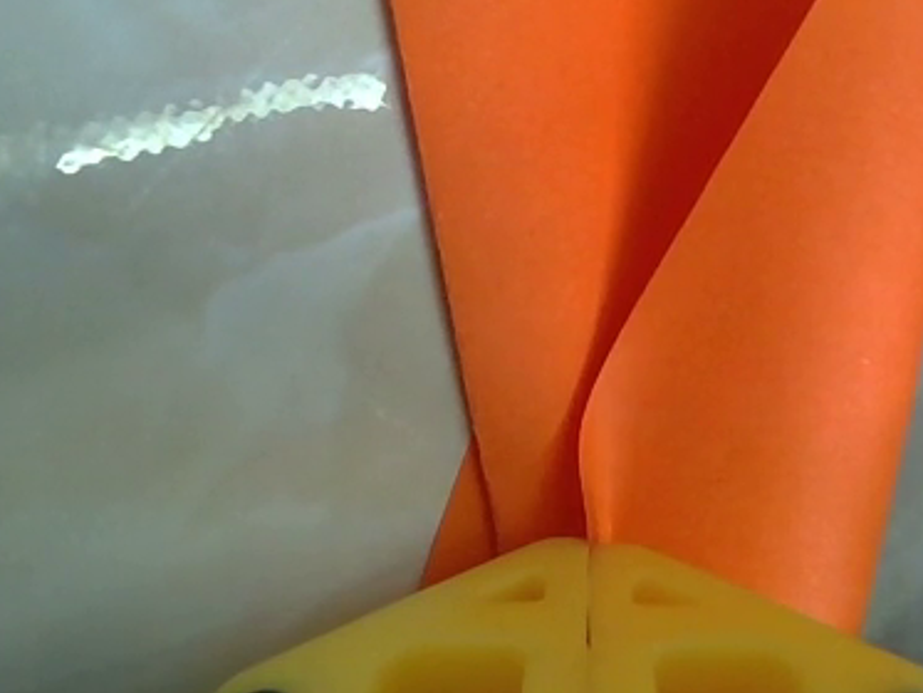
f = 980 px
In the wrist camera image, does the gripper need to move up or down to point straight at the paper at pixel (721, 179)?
Up.
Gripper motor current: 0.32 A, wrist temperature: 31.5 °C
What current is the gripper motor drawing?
0.32 A
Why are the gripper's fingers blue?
They aren't blue; the gripper's fingers are yellow.
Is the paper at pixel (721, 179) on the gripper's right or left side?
Right.
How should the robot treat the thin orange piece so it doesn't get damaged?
Grip lightly and avoid creasing or tearing it
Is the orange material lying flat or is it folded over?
Folded over
